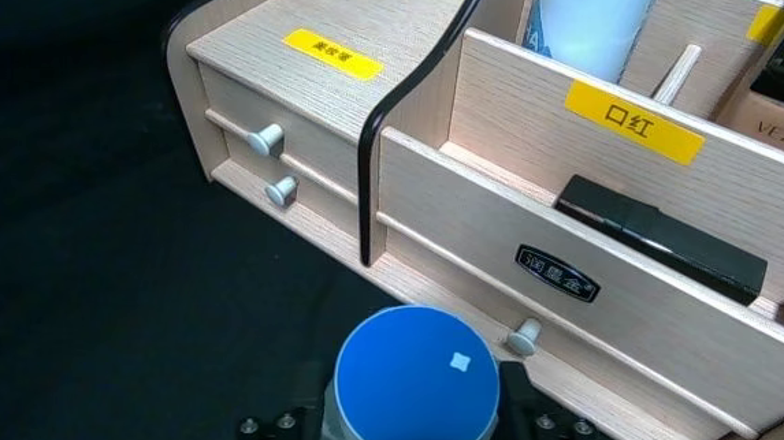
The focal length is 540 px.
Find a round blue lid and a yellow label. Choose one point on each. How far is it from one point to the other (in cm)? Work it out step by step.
Round blue lid: at (415, 372), depth ≈ 16.1 cm
Yellow label: at (616, 114), depth ≈ 19.8 cm
Gap in the image plane ≈ 11.4 cm
Depth gap = 19.8 − 16.1 = 3.7 cm
Total distance = √(gap in the image plane² + depth gap²) = √(11.4² + 3.7²) = 12.0 cm
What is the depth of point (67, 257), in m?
0.266
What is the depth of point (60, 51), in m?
0.380
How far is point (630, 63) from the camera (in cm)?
24.6
